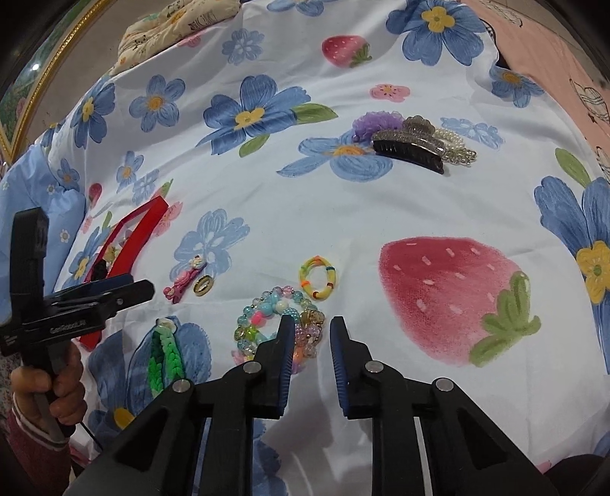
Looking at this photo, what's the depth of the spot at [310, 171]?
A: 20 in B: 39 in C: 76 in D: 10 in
D

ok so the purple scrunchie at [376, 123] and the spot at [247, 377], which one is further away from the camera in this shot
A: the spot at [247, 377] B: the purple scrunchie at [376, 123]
B

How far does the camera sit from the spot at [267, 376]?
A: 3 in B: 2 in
A

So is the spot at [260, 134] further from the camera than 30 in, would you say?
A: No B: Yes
A

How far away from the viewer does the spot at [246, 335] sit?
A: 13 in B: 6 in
B

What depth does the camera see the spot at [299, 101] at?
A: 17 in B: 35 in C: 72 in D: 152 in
A

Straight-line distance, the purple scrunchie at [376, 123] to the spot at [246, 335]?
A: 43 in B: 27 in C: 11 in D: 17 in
C

